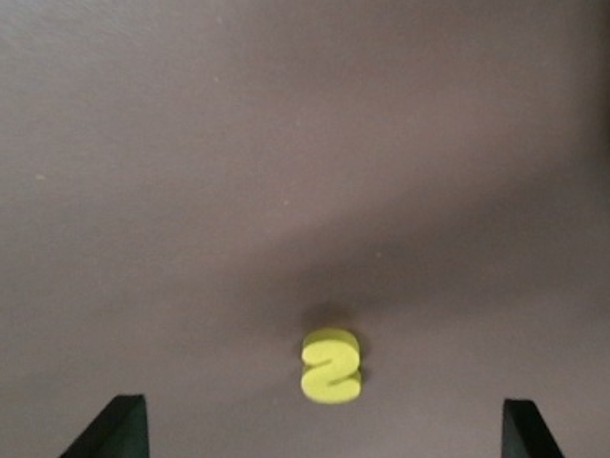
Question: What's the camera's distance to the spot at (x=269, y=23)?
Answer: Its depth is about 17.2 cm.

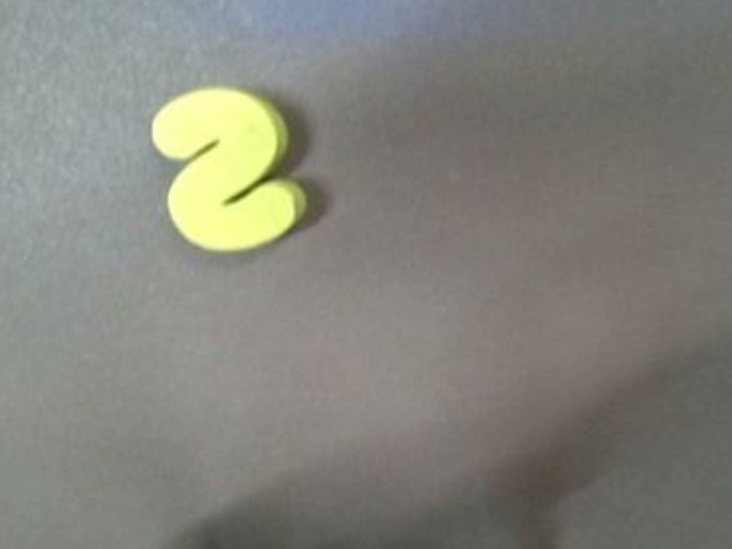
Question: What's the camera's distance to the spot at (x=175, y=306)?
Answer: Its depth is about 13.7 cm.

